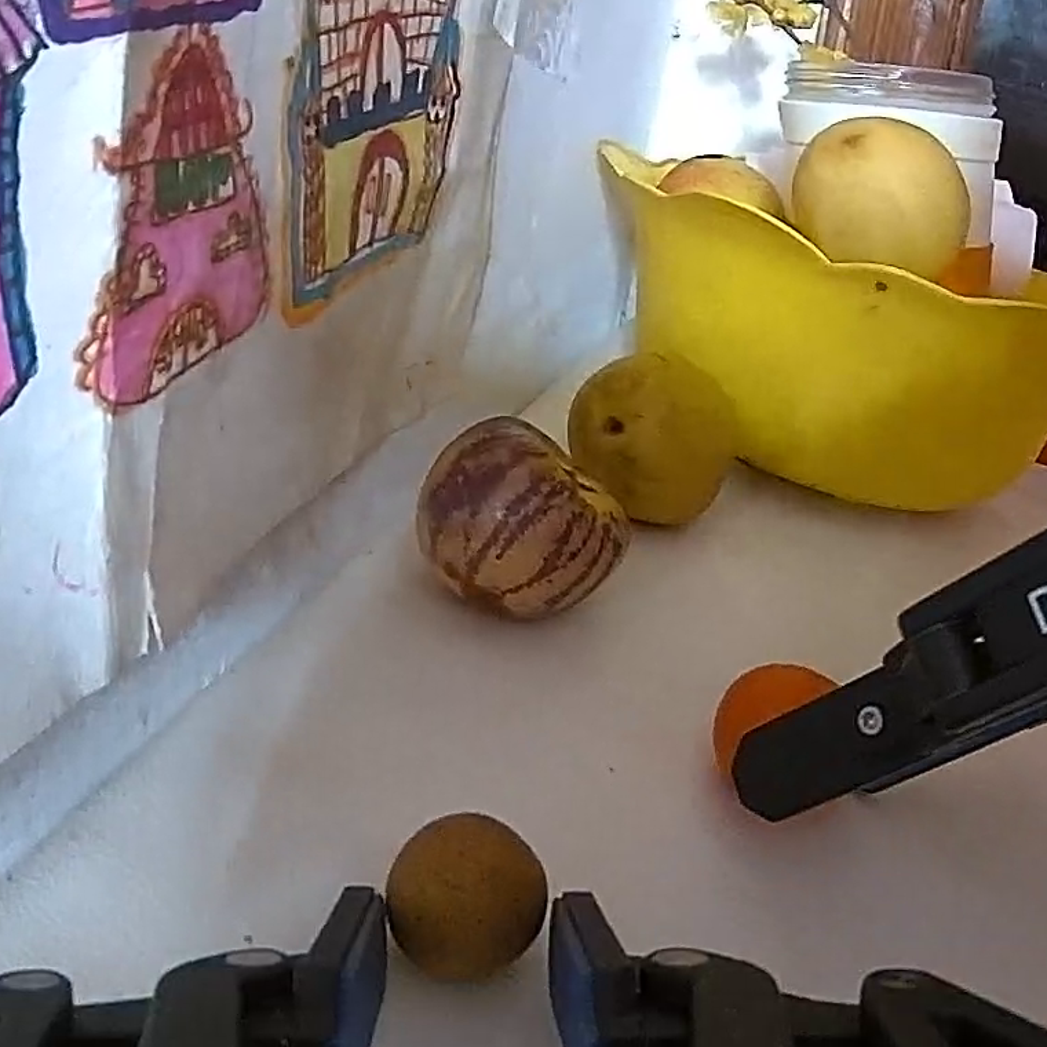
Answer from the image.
Input: Moving straight at a fixed speed, which of the small brown round fruit seen at x=467, y=885 or the white jar would take the camera more seconds to touch? Format: JSON
Output: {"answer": "the white jar"}
Input: Were the white jar swapped with the small brown round fruit seen at x=467, y=885, would the white jar move toward the right side of the frame? Format: JSON
Output: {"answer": "no"}
Input: If your gaze crosses the photo side to side and lands on the small brown round fruit seen at x=467, y=885 earlier than the white jar, which edge is it heading toward, right or left? Format: JSON
Output: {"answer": "right"}
Input: If a point cloud filter discards everything nearer than a cutoff distance, which of the white jar or the small brown round fruit seen at x=467, y=885 could survive while the other is cut? Format: JSON
Output: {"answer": "the white jar"}
